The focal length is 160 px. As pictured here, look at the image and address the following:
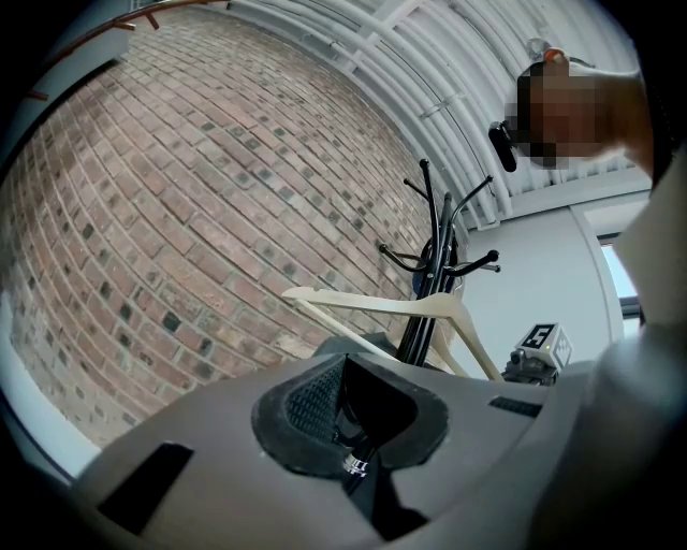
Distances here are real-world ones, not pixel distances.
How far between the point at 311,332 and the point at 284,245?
267 millimetres

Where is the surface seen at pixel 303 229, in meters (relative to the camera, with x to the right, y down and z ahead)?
(-0.125, -0.137, 0.479)

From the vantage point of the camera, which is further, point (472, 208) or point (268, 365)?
point (472, 208)

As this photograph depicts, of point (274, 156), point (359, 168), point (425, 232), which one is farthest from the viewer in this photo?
point (425, 232)

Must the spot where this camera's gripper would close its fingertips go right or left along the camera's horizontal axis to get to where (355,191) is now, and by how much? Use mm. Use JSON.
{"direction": "right", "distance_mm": 38}

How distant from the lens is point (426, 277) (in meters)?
0.327

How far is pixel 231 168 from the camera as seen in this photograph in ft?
1.202

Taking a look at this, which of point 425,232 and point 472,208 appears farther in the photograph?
point 472,208

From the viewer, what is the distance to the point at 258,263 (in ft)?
1.313

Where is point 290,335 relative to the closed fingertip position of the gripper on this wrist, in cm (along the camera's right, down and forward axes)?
(-15.9, 11.9, 31.7)

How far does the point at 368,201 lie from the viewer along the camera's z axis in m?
0.644

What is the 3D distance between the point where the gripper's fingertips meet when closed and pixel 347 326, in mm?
438

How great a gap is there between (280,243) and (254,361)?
331 millimetres

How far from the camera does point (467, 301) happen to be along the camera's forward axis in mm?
1090

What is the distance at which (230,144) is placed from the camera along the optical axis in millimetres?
360

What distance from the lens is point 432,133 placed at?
0.843 m

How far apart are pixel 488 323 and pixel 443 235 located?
3.297 feet

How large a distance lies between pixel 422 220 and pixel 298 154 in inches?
29.12

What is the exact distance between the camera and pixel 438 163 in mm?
1026

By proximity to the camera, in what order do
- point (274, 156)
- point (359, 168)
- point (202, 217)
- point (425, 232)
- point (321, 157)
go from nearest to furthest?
point (202, 217) → point (274, 156) → point (321, 157) → point (359, 168) → point (425, 232)

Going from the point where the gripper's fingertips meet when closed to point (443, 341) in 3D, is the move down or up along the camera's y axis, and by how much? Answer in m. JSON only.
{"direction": "down", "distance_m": 0.091}

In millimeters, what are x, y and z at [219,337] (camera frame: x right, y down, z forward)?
(-308, 158, 328)

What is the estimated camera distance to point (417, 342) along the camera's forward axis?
26.2 centimetres

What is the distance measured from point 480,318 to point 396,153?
125.7 cm

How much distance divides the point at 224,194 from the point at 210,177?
0.235 feet

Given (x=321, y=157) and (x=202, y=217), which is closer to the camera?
(x=202, y=217)

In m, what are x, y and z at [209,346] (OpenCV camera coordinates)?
(-0.330, 0.178, 0.312)
